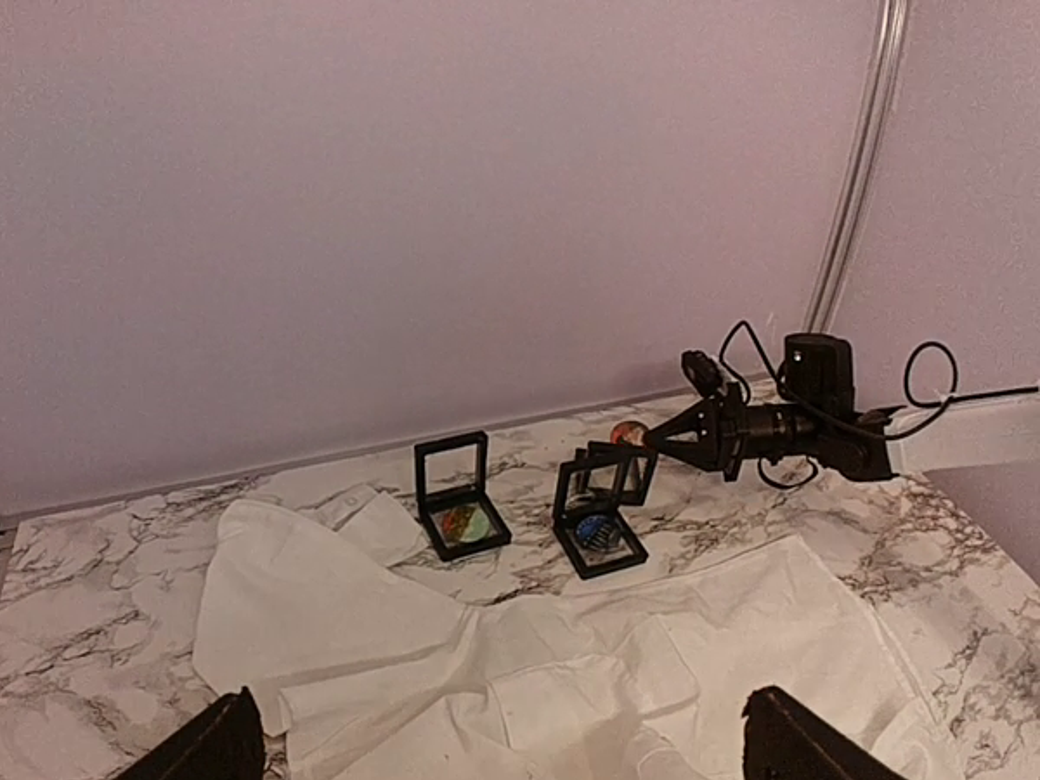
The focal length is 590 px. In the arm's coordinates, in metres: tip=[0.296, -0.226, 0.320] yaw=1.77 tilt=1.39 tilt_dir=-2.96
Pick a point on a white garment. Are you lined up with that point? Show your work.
White garment: at (533, 711)
Spot straight below the gripper: below the picture
Gap right in the picture ≈ 0.047 m
Gap up in the picture ≈ 0.142 m
Picture right, in the arm's axes = (cos(yaw), sin(yaw)) = (cos(1.77), sin(1.77)) = (-0.198, 0.980)
Picture up, in the arm's axes = (-sin(yaw), cos(yaw)) = (-0.980, -0.198)
Move = gap right × picture right + gap up × picture up = 0.047 × (-0.198, 0.980) + 0.142 × (-0.980, -0.198) = (-0.148, 0.018) m
Goal = tip + move = (0.296, -0.226) + (-0.148, 0.018) = (0.148, -0.208) m
Length of the move = √((-0.148)² + 0.018²) = 0.149 m
Lined up (within 0.02 m)? 0.149 ≥ 0.02, so no
